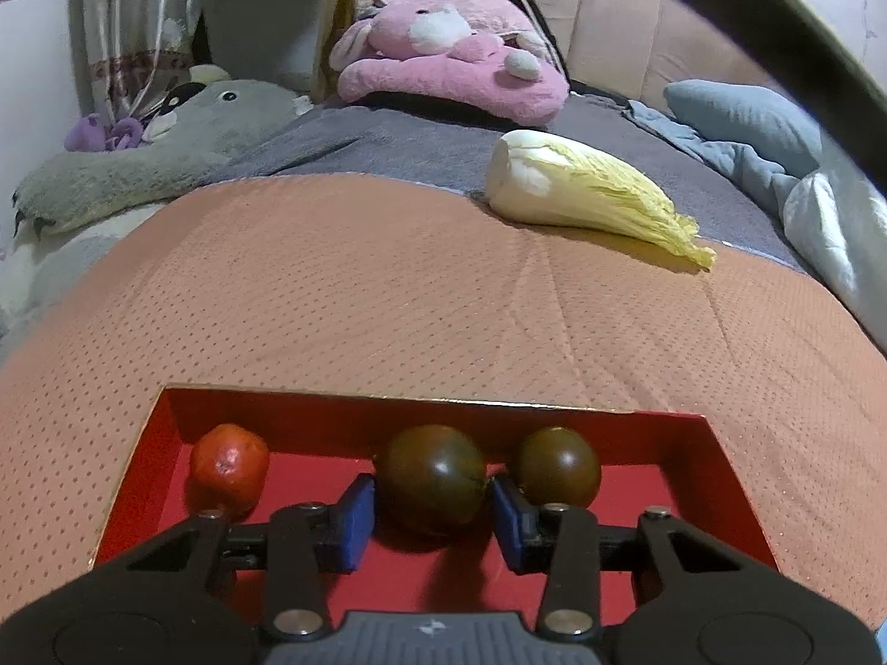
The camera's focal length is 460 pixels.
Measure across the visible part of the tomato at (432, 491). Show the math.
Physical size ≈ 3.9 cm
Edge pixels: (429, 424), (434, 536)
Apparent size = √((434 - 429)² + (536 - 424)²) = 112 px
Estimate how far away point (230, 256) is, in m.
0.267
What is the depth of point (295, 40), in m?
1.215
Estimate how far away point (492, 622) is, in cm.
6.0
